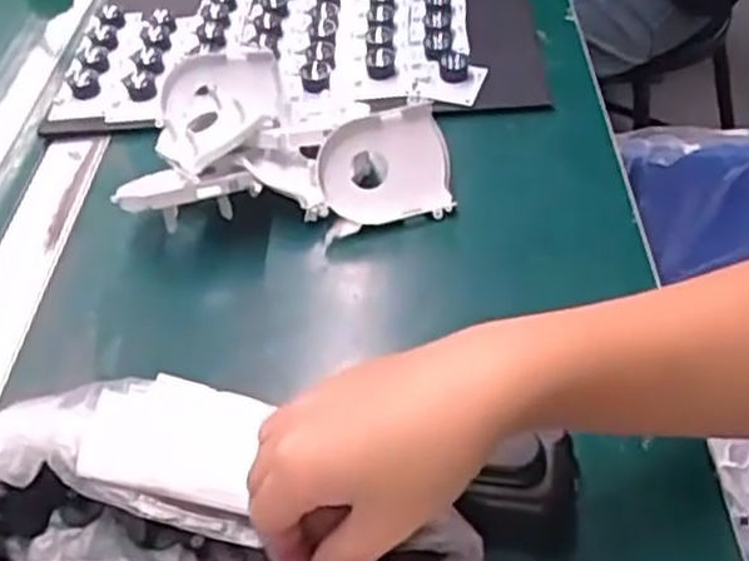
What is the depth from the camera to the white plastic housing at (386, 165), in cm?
55.4
